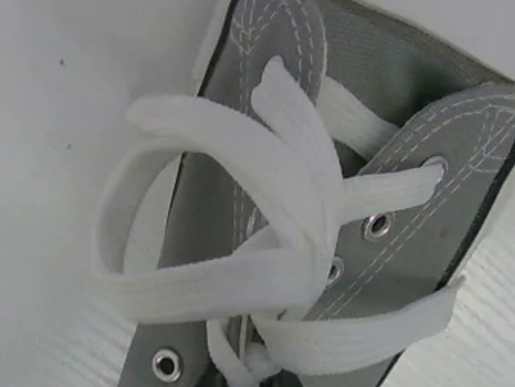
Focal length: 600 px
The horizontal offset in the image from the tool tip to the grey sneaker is 3 cm to the right.
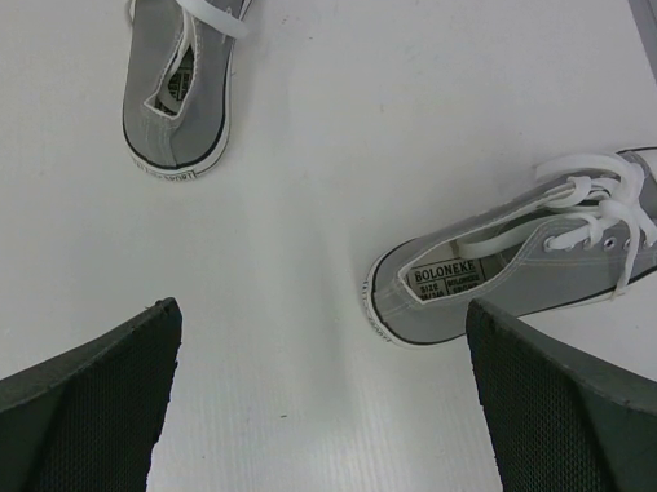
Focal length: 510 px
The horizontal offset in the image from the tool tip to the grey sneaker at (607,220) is 16 cm to the right.
